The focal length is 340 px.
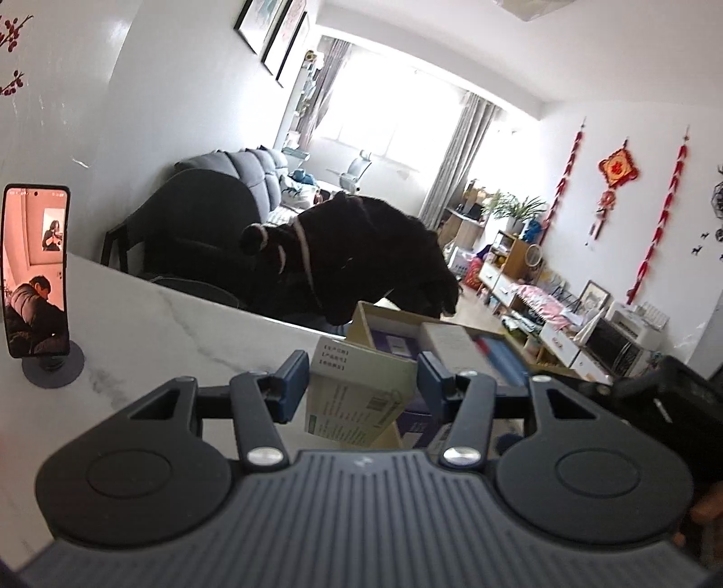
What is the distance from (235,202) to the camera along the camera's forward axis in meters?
1.033

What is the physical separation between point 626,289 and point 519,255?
51.90 inches

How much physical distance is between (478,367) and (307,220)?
2.521 feet

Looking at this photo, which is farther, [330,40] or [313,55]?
[330,40]

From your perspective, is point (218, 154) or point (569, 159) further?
point (569, 159)

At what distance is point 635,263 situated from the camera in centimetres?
195.8

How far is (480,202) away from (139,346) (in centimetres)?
473.2

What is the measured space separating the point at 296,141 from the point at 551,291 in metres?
3.587

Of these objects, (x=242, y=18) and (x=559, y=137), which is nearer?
(x=242, y=18)

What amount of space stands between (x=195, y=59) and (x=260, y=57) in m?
0.962

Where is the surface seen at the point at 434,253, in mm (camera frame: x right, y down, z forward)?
(238, -87, 1114)

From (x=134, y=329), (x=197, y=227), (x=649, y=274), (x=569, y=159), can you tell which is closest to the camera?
(x=134, y=329)

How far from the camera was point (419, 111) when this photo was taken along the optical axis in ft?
14.338

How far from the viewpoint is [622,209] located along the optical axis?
2161mm

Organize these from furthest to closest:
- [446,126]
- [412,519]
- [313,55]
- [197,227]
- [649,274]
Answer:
[446,126]
[313,55]
[649,274]
[197,227]
[412,519]

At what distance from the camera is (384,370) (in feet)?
0.449

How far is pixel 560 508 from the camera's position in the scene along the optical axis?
40mm

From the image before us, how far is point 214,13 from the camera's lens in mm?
865

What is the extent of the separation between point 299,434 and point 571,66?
137.54 inches

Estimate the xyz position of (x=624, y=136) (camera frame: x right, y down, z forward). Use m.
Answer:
(2.375, -1.305, 2.154)

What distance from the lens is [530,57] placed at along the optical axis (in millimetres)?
2474

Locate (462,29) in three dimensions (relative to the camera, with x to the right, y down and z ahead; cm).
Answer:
(97.6, -248.2, 255.0)

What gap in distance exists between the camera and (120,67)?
1.786 ft
